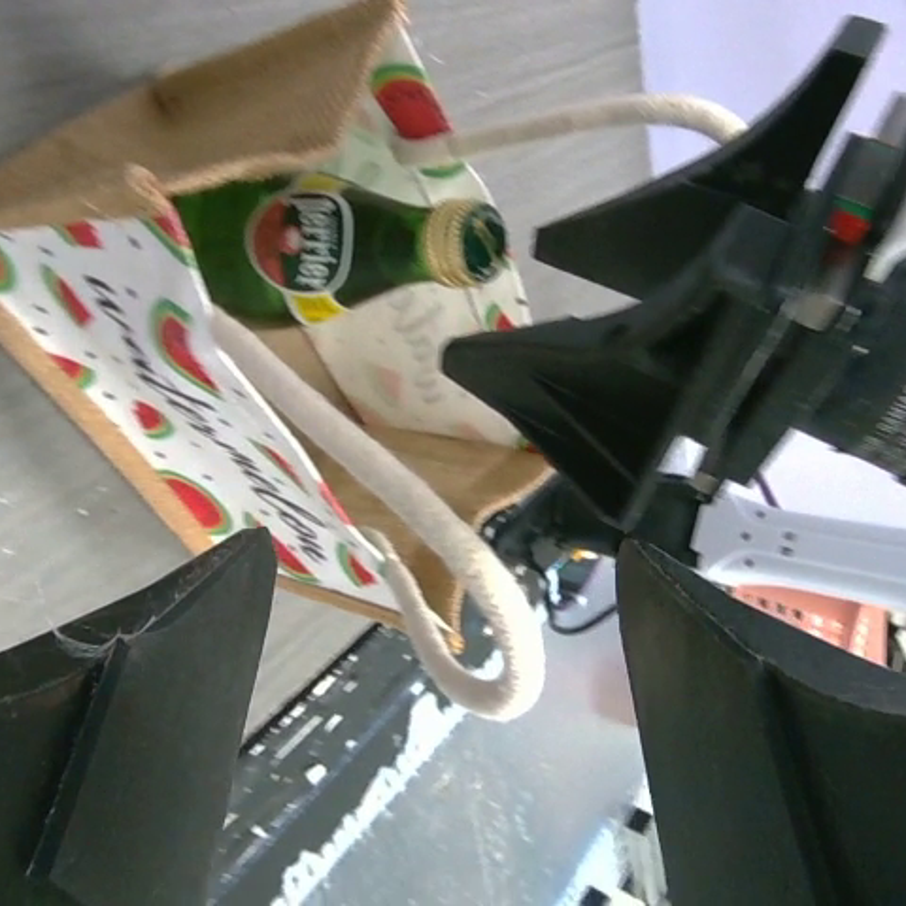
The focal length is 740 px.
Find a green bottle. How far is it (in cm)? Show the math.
Pixel: (291, 250)
Opposite edges: (336, 179), (349, 307)
Size in the image = √((349 - 336)² + (307 - 179)²) = 129 px
Real size ≈ 4.6 cm
Distance from the camera = focal length × real size / size in the image = 740 × 4.6 / 129 = 26.4 cm
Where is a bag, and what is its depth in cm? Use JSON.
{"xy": [65, 250], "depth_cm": 23.7}
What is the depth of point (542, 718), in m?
0.692
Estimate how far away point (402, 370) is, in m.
0.380
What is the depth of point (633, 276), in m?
0.259
